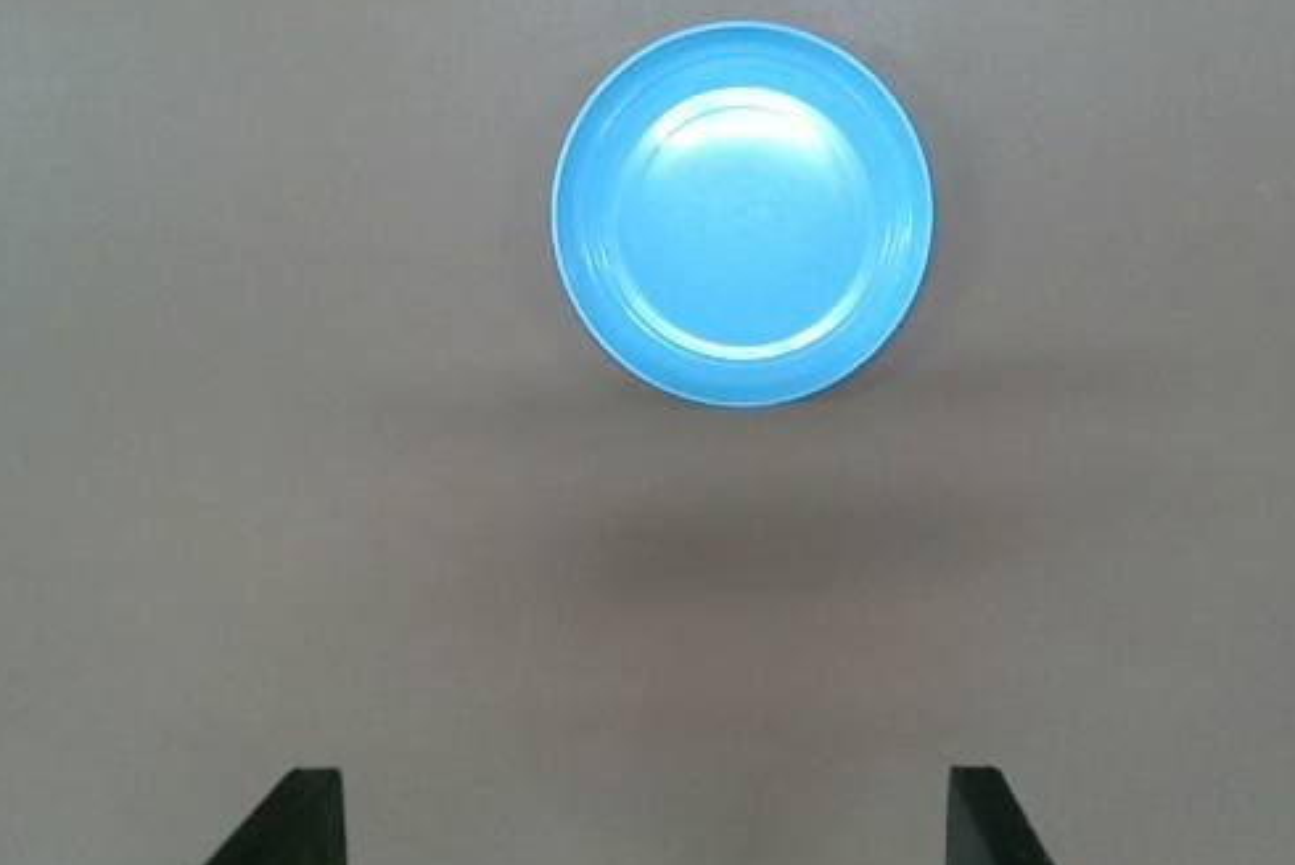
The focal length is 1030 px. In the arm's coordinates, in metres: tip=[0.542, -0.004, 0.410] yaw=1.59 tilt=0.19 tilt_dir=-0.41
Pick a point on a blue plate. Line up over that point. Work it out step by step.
Blue plate: pixel (743, 205)
Spot straight below the gripper: (752, 324)
Offset right in the picture ≈ -0.004 m
Offset up in the picture ≈ 0.064 m
Picture right, in the arm's axes = (cos(yaw), sin(yaw)) = (cos(1.59), sin(1.59)) = (-0.019, 1.000)
Picture up, in the arm's axes = (-sin(yaw), cos(yaw)) = (-1.000, -0.019)
Move = offset right * picture right + offset up * picture up = -0.004 * (-0.019, 1.000) + 0.064 * (-1.000, -0.019) = (-0.064, -0.005) m
Goal = tip + move = (0.542, -0.004) + (-0.064, -0.005) = (0.478, -0.009) m
Distance to move = sqrt((-0.064)^2 + (-0.005)^2) = 0.064 m
Lined up to begin with (within 0.02 m)? 0.064 >= 0.02, so no
